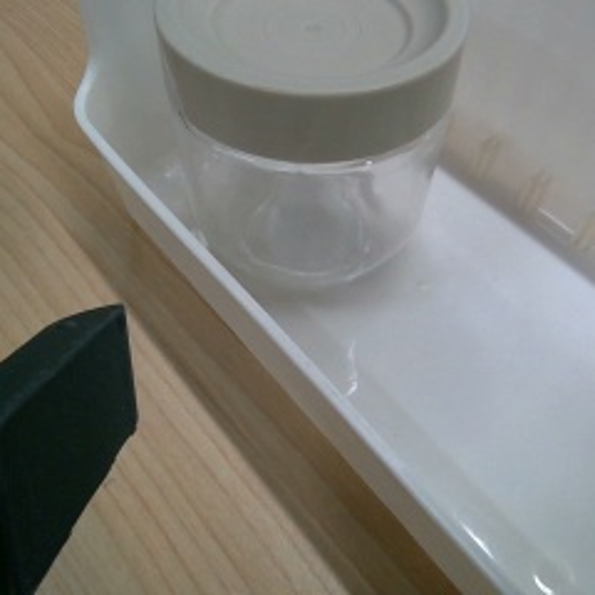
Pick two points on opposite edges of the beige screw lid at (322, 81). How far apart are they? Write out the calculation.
Real span ≈ 6.6 cm
Edges: (174, 81), (454, 81)
Span in the image = 454 - 174 = 280 px
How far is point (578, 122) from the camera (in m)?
0.187
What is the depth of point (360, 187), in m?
0.140
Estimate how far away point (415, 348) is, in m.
0.182
